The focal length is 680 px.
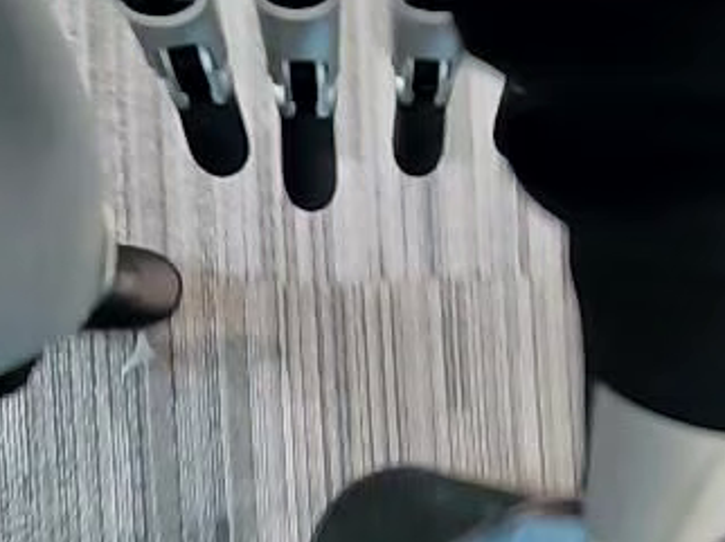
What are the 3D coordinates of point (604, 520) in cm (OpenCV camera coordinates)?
(2.7, 2.8, 7.4)

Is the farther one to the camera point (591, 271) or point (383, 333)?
point (383, 333)

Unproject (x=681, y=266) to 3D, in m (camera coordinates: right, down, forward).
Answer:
(0.026, 0.000, 0.055)

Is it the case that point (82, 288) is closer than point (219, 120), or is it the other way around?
point (219, 120)

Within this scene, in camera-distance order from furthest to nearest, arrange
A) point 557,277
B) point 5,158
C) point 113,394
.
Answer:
point 557,277, point 113,394, point 5,158

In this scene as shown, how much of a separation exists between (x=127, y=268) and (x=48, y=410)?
123 millimetres

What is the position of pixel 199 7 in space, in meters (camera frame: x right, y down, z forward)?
(-0.027, -0.043, 0.117)

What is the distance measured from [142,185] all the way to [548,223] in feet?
1.216

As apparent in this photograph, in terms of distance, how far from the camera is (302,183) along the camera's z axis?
0.179 metres

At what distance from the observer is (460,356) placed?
614 millimetres

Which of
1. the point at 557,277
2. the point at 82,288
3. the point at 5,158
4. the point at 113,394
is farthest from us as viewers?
the point at 557,277

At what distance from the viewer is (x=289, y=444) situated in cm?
55.6

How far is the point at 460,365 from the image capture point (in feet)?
2.010

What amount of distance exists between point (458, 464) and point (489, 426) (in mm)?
47

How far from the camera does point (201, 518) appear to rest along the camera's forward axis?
0.529 meters

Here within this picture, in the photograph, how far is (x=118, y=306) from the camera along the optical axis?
1.588 ft

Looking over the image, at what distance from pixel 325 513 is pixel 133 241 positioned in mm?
269

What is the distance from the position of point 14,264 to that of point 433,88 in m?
0.110

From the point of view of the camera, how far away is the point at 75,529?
501 millimetres

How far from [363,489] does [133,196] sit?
0.298 metres

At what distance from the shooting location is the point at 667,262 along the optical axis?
2.18 inches

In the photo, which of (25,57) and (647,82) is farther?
(25,57)

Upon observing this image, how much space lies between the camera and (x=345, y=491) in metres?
0.566
